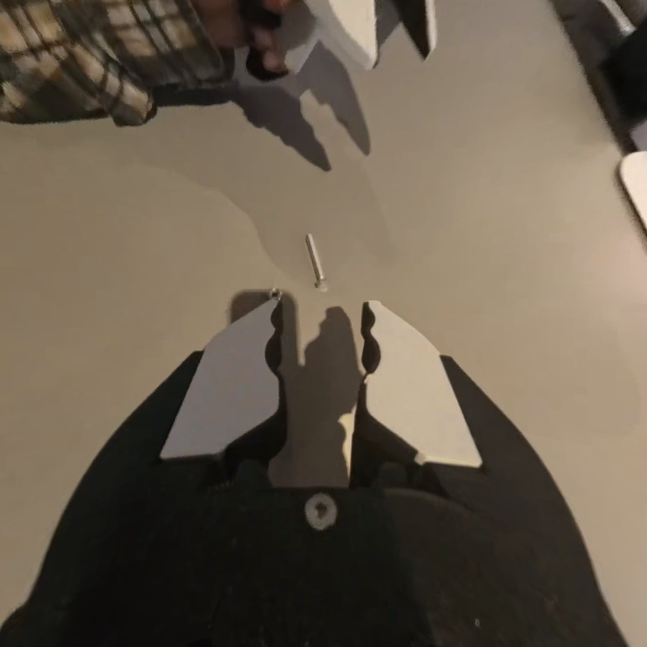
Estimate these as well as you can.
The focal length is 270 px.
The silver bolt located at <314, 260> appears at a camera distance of 8.4 in.
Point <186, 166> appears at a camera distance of 8.9 in.
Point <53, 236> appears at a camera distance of 8.0 in.
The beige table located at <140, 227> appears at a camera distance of 8.3 in.
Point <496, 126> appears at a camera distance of 10.4 in.
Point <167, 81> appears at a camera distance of 8.7 in.
